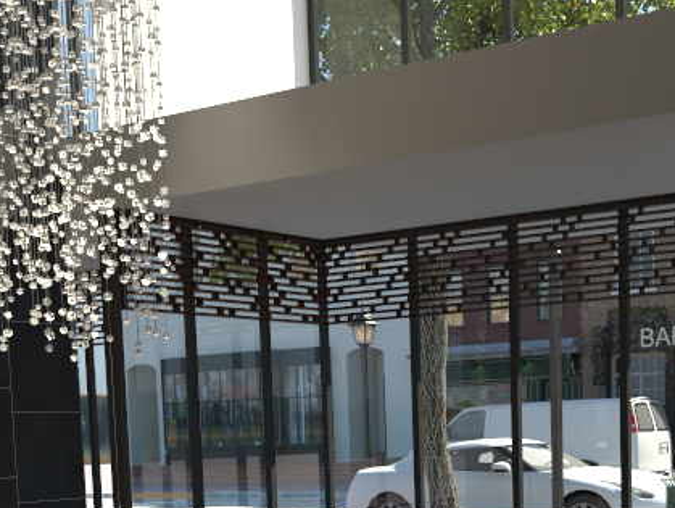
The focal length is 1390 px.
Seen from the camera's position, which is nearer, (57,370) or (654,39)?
(654,39)

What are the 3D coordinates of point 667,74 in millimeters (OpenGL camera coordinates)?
(1636, 854, -7249)

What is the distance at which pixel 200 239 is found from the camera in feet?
33.7

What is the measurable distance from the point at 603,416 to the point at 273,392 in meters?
2.56

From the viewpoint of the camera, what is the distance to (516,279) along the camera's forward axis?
1028cm

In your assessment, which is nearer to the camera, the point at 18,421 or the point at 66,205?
the point at 66,205

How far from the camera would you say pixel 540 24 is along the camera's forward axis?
10375 millimetres

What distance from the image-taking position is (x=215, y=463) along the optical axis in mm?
10108

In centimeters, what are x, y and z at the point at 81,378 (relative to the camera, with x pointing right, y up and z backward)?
(-167, -80, -917)

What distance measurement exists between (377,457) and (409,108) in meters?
3.60

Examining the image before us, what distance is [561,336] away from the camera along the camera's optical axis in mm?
10029

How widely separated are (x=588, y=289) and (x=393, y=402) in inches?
72.0

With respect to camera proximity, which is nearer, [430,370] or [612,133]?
[612,133]

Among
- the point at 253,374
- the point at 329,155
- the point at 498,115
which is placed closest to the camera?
the point at 498,115

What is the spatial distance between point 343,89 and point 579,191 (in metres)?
1.88

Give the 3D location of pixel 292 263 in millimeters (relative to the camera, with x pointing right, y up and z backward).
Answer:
(-343, -88, -10924)

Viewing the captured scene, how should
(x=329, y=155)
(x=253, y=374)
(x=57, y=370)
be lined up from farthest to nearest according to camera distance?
(x=253, y=374), (x=57, y=370), (x=329, y=155)

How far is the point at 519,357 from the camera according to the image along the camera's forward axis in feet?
33.5

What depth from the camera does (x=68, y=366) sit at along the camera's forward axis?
9.10 m

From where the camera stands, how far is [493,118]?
782 centimetres

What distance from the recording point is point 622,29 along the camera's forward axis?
7.42 metres

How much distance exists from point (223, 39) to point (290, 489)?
3312mm

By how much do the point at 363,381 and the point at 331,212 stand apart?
1.67 metres
